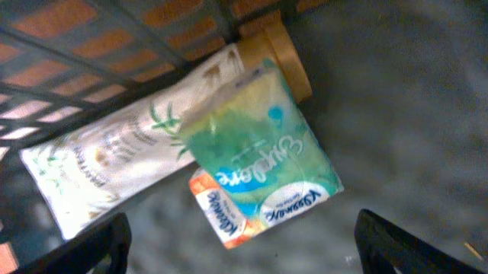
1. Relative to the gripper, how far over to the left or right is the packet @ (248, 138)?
Right by 0.2 cm.
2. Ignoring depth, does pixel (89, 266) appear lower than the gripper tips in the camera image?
Yes.
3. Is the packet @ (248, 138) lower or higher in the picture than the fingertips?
Higher.
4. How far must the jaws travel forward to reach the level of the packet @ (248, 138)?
Around 2.3 cm.
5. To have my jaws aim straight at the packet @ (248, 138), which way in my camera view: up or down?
Up.
